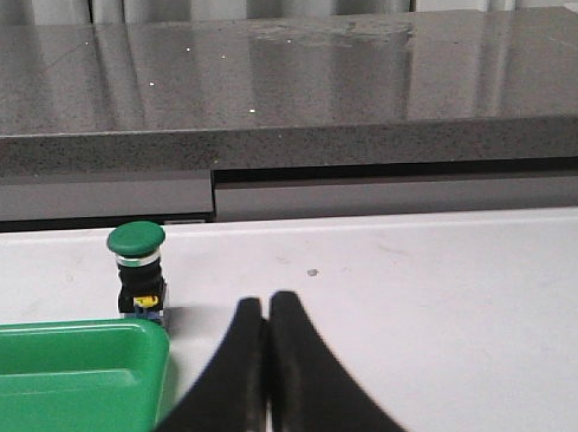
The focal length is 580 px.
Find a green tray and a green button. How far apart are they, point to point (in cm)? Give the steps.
Green tray: pixel (36, 399), depth ≈ 36.1 cm
Green button: pixel (138, 237), depth ≈ 38.3 cm
Gap across the image ≈ 11.3 cm
Depth gap = 38.3 - 36.1 = 2.2 cm
Distance = √(gap across the image² + depth gap²) = √(11.3² + 2.2²) = 11.5 cm
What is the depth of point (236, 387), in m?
0.080
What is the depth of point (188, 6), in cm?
113.3
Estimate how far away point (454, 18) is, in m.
1.014
